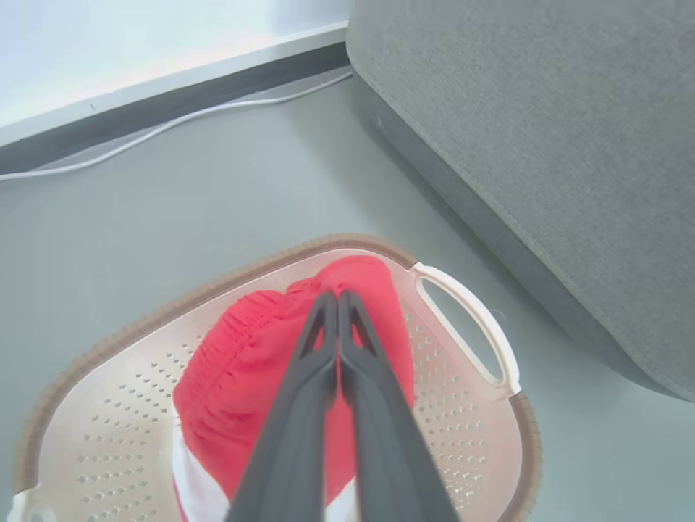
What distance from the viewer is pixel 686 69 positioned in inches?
8.20

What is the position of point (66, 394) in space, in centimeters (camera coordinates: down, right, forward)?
(9.6, -20.3, 24.4)

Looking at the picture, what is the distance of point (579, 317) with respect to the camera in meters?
0.313

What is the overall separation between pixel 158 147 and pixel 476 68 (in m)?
0.443

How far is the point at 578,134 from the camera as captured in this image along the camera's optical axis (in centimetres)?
26.1

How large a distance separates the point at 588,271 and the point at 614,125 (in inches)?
4.57

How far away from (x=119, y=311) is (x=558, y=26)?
1.619 ft

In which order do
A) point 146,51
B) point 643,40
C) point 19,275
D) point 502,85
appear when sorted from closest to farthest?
1. point 643,40
2. point 502,85
3. point 19,275
4. point 146,51

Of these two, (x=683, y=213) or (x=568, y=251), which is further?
(x=568, y=251)

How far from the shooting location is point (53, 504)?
222 millimetres

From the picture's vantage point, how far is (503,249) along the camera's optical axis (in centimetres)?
35.0

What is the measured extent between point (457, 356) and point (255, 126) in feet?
1.605

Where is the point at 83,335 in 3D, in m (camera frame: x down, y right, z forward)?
(0.082, -0.293, 0.379)

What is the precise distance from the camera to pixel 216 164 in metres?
0.526

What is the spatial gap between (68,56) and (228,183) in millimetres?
240

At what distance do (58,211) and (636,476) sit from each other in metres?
0.718

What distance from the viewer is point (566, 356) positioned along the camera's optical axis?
384 millimetres

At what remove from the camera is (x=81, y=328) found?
1.255 ft

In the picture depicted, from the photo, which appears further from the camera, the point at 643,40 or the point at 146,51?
the point at 146,51

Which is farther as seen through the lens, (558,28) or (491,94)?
(491,94)

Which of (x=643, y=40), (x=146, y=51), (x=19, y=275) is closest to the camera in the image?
(x=643, y=40)

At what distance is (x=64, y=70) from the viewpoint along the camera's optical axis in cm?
43.5

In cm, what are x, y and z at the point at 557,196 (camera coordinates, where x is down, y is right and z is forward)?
(-5.3, 17.3, 29.0)
